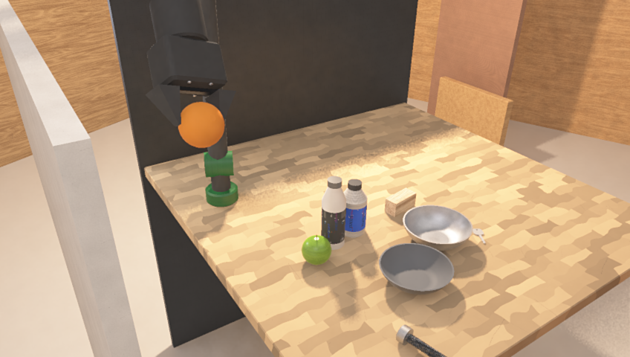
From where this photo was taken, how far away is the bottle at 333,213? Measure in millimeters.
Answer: 995 millimeters
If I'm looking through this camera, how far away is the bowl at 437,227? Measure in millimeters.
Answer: 1107 millimeters
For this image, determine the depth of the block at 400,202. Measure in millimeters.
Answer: 1143 millimeters
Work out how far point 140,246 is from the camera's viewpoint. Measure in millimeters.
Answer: 2184 millimeters
